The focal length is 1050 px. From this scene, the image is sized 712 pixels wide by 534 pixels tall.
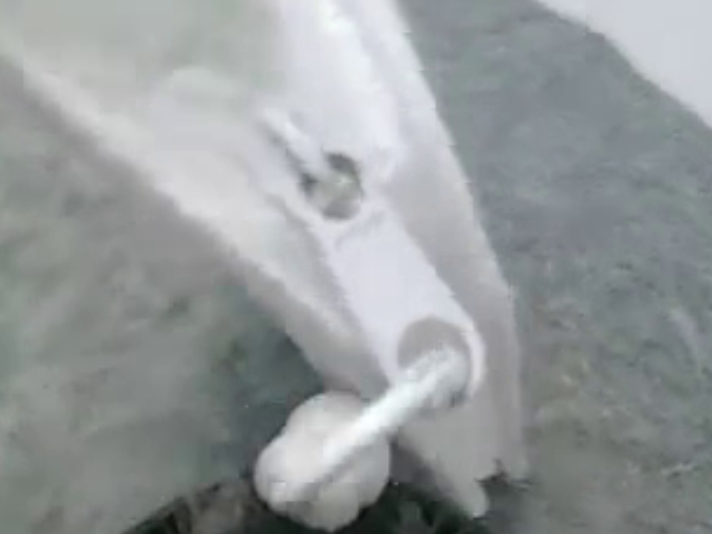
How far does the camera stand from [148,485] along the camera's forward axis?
0.248 metres

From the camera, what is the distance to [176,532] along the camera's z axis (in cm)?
11.7

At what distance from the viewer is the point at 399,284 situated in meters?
0.121

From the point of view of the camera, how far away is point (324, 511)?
0.387 ft

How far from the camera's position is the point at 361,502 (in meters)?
0.120

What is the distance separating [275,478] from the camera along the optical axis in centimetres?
11.9

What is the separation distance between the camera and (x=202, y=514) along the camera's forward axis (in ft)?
0.396

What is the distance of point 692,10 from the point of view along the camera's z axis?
426 millimetres
